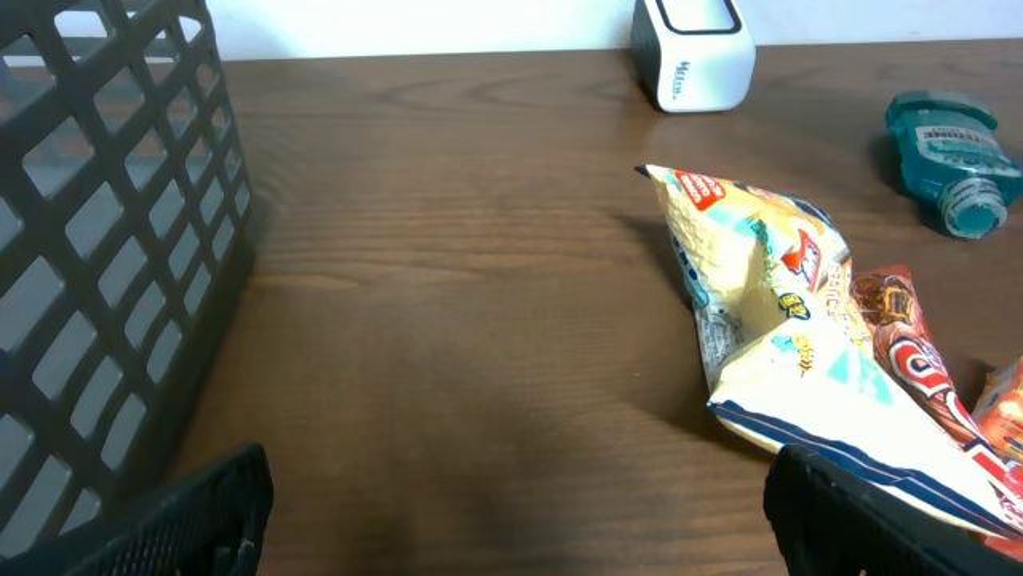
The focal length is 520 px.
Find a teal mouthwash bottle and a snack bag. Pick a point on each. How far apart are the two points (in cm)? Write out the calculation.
Teal mouthwash bottle: pixel (961, 175), depth ≈ 35.6 cm
Snack bag: pixel (804, 391), depth ≈ 18.3 cm
Offset in the image plane ≈ 23.7 cm
Depth offset = 35.6 - 18.3 = 17.3 cm
Total distance = sqrt(offset in the image plane^2 + depth offset^2) = sqrt(23.7^2 + 17.3^2) = 29.3 cm
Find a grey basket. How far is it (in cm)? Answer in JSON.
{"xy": [87, 312], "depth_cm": 16.0}
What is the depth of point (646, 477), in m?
0.233
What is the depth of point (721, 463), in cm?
23.9
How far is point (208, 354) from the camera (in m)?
0.262
